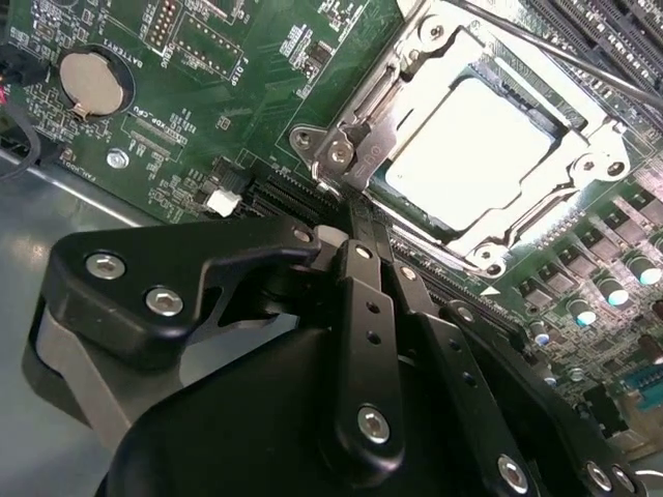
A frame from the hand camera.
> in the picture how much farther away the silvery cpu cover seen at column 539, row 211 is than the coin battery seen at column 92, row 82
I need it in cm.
2.0
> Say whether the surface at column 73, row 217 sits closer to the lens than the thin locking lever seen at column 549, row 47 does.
no
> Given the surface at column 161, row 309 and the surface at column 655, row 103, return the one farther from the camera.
surface at column 655, row 103
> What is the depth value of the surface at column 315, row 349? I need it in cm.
8.2
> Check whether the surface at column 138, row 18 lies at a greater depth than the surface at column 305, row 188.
no
